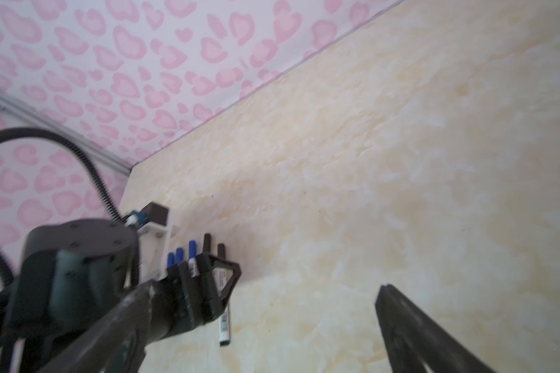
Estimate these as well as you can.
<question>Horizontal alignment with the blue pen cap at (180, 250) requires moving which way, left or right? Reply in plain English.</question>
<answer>The blue pen cap at (180, 250) is positioned to the gripper's left.</answer>
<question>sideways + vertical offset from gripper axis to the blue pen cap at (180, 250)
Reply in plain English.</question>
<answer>To center the blue pen cap at (180, 250) on the tool axis, the gripper moves 6.2in to the left and 10.1in down.</answer>
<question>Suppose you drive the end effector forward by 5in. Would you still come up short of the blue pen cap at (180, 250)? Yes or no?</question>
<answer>Yes</answer>
